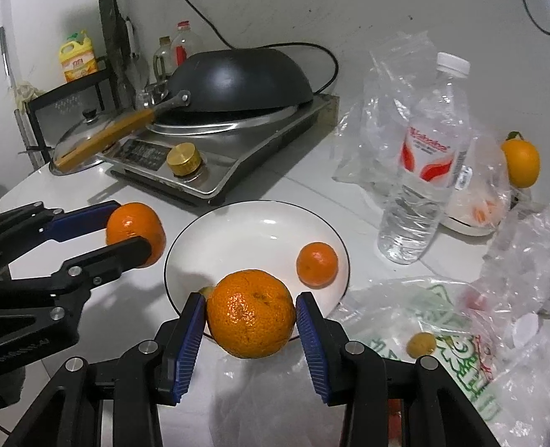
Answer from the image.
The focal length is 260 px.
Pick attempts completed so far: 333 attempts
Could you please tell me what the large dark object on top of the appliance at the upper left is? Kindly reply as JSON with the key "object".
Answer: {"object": "wok"}
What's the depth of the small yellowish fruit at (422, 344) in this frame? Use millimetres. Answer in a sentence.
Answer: Its depth is about 179mm.
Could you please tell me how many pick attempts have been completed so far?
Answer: 333 attempts
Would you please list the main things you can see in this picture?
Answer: Wok, cooktop, plate, orange fruits, bottle, plastic bags, robot grippers
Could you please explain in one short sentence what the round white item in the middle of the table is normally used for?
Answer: It is normally used for serving or holding food.
